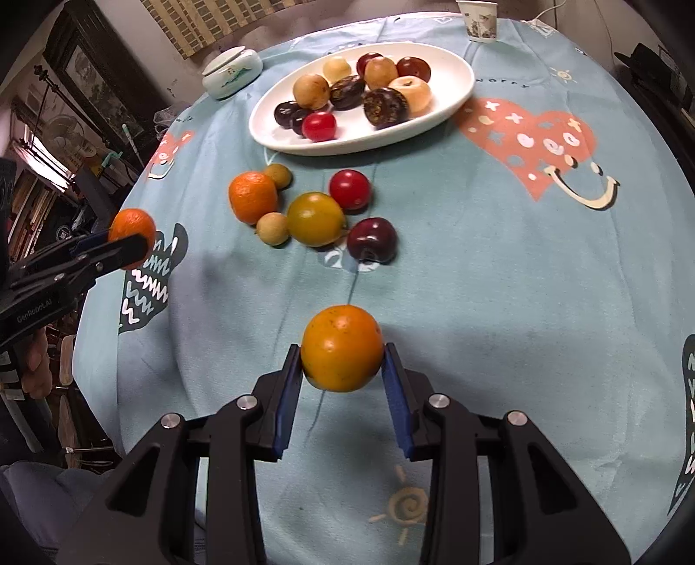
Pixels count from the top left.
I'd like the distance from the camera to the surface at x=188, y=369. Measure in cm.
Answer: ~18.4 centimeters.
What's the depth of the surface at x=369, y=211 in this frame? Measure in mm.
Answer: ~192 millimeters.
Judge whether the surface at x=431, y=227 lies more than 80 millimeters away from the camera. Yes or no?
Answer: Yes.
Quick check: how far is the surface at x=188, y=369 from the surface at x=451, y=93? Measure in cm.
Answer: ~35.1 centimeters.
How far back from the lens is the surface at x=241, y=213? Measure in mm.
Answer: ~203 millimeters.
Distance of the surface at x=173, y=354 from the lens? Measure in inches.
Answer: ~7.8 inches.
